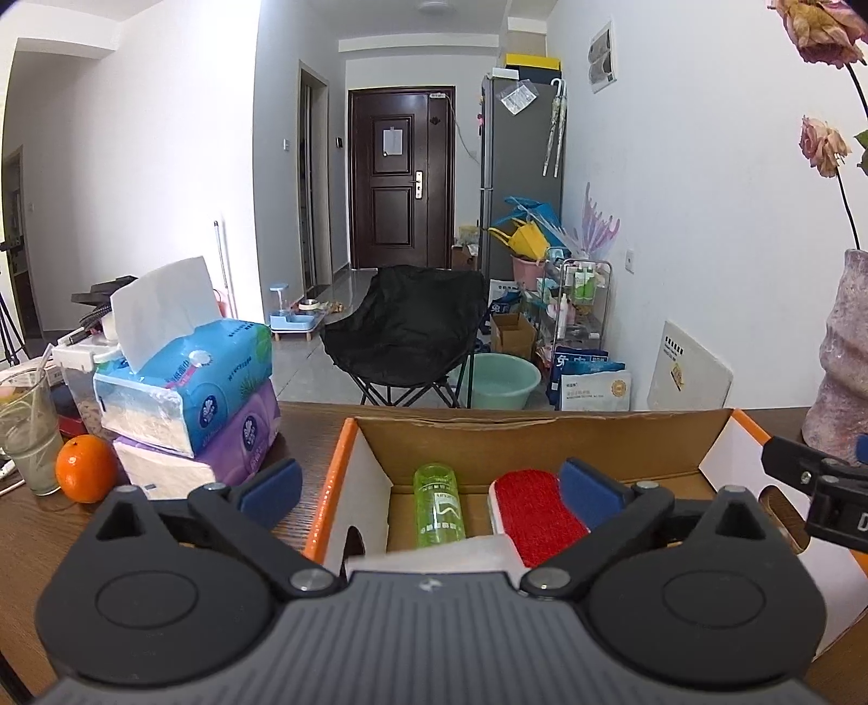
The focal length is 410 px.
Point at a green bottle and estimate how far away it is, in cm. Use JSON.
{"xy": [438, 520], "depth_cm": 24.6}
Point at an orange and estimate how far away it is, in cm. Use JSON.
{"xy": [95, 468], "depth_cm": 24.8}
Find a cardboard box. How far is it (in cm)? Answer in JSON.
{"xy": [514, 336], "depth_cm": 205.6}
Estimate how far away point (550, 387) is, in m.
1.765
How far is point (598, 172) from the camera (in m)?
1.852
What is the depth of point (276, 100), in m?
2.282
